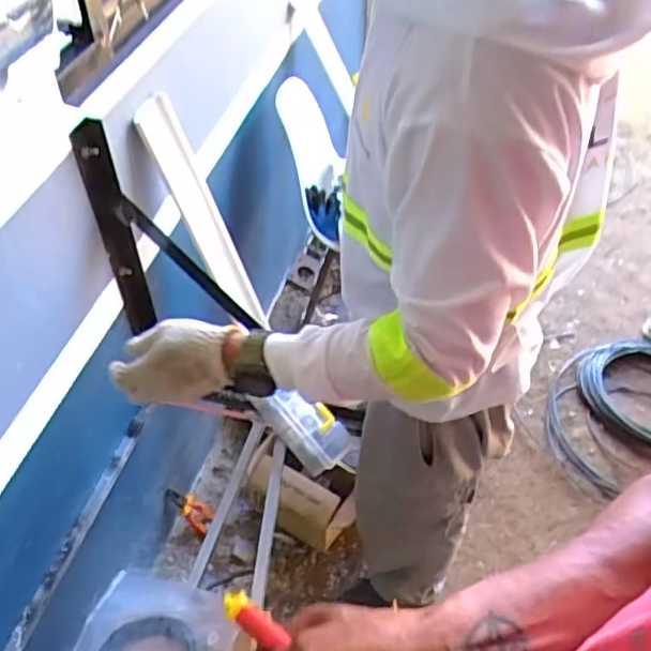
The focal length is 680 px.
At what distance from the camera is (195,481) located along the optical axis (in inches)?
68.17

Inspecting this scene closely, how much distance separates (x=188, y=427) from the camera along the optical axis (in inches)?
68.25

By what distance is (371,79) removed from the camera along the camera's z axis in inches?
26.11

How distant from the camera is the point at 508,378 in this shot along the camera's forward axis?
2.822ft

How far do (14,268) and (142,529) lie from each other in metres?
0.820

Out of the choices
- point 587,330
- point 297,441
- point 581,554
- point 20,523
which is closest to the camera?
point 581,554

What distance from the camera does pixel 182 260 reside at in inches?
47.95

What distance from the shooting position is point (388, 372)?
650 millimetres

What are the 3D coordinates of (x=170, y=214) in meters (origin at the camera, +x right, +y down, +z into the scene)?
(-0.296, -0.212, 1.298)

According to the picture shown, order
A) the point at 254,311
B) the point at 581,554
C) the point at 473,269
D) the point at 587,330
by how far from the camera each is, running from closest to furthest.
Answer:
the point at 581,554
the point at 473,269
the point at 254,311
the point at 587,330

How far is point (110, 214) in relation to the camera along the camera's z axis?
1134mm

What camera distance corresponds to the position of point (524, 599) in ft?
1.393

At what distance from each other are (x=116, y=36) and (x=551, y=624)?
1.273 m

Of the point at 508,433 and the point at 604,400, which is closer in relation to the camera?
the point at 508,433

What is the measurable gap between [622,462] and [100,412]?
1.359 metres

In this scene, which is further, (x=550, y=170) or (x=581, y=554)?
(x=550, y=170)

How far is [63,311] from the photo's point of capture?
1.063 metres

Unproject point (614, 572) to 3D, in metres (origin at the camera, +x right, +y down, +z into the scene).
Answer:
(0.185, 0.158, 0.435)

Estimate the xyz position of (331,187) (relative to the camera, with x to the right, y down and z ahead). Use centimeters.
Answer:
(1.7, -38.8, 191.2)

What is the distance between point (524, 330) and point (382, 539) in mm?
556

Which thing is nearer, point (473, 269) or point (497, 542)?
point (473, 269)

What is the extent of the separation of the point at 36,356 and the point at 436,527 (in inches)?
26.72

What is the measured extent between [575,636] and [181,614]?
0.757m
